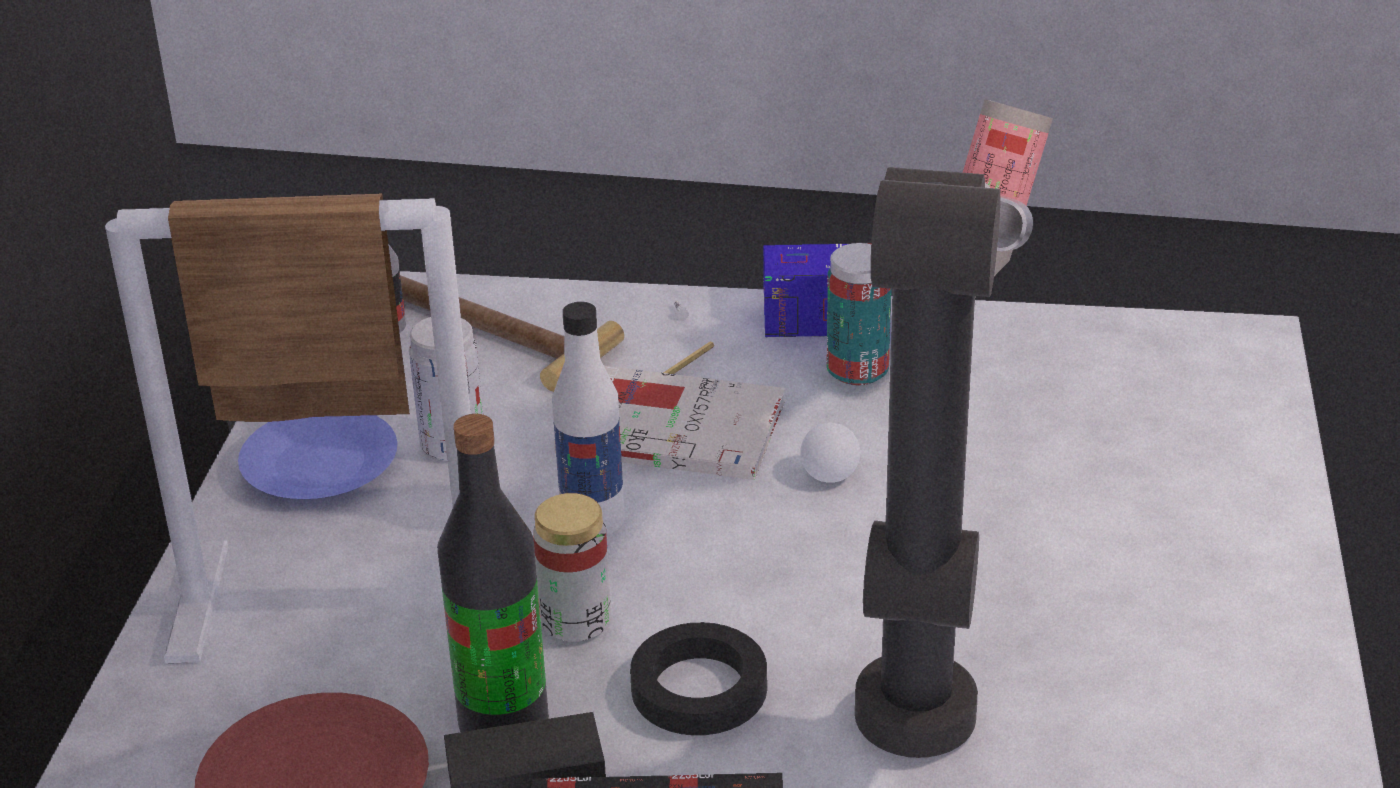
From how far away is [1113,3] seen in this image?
410.6 cm

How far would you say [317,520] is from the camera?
2.007 metres

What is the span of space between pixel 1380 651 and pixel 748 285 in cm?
145.2

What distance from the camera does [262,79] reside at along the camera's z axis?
15.026 feet

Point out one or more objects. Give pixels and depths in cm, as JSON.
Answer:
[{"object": "box", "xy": [525, 753], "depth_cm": 168.9}, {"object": "bottle", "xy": [588, 419], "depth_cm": 190.0}]

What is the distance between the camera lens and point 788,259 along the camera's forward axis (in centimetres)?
223.8

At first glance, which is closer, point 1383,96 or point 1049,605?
point 1049,605

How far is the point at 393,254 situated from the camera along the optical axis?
2.237 meters

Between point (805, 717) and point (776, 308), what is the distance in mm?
587

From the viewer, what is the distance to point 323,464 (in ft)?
6.807

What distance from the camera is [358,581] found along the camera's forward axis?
6.333ft

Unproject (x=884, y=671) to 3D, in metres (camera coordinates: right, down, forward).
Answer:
(0.150, 0.226, 1.723)

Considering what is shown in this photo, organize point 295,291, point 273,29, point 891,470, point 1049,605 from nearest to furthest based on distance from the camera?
point 891,470 → point 295,291 → point 1049,605 → point 273,29

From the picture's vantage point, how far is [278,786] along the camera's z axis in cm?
171.0

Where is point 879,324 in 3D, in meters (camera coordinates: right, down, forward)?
(0.181, -0.070, 2.132)

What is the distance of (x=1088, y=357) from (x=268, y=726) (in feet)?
3.079

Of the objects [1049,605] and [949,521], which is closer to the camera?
[949,521]

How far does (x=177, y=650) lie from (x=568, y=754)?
1.265 feet
